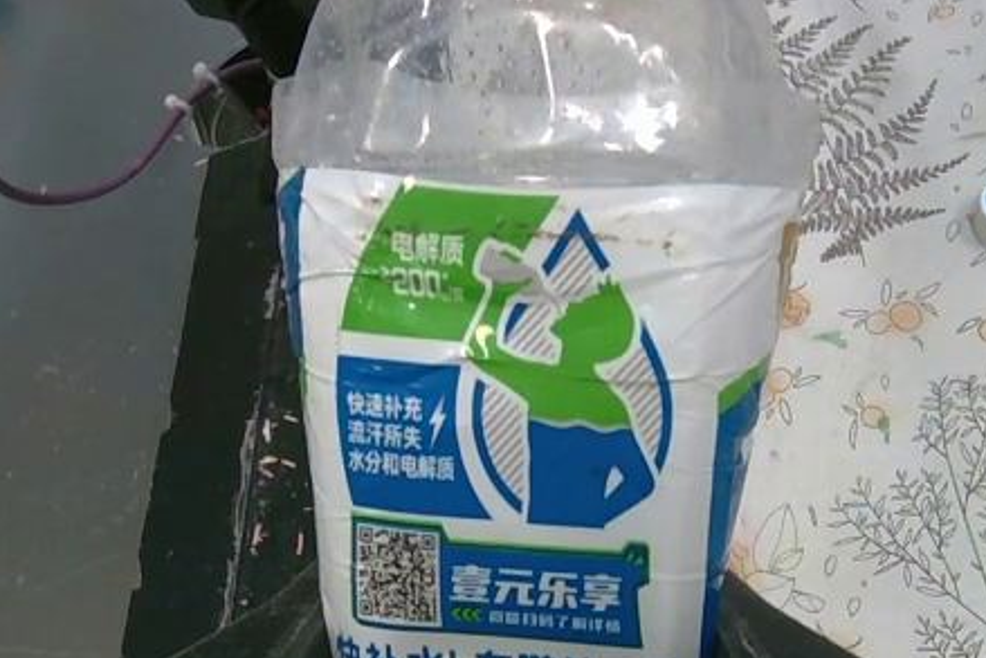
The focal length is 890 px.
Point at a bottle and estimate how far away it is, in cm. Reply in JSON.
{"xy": [544, 142], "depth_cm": 8.4}
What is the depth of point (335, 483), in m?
0.094
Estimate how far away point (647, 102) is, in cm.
8.5
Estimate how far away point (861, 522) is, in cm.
29.9
